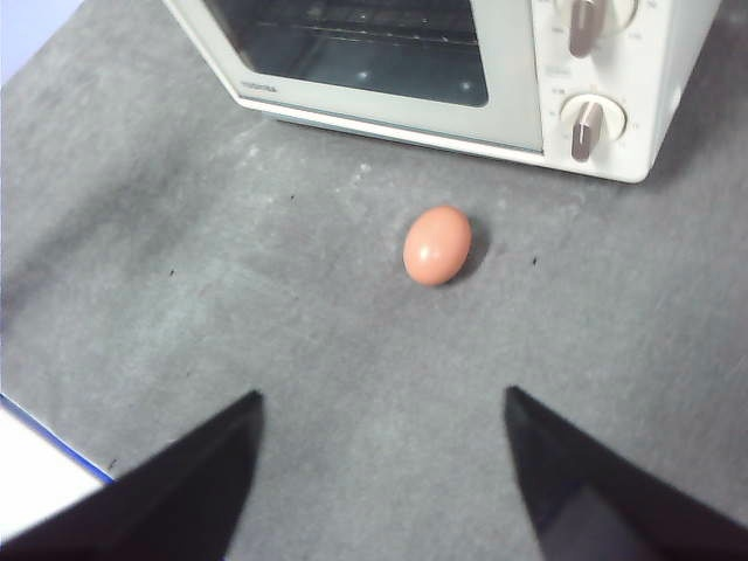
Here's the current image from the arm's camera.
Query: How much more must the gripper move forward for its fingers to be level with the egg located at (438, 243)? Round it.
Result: 23 centimetres.
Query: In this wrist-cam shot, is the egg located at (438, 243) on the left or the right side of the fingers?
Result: Right.
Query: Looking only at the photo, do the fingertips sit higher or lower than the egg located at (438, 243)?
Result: Lower.
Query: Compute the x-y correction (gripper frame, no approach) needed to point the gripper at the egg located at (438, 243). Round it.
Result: Right by 4 centimetres and down by 3 centimetres.
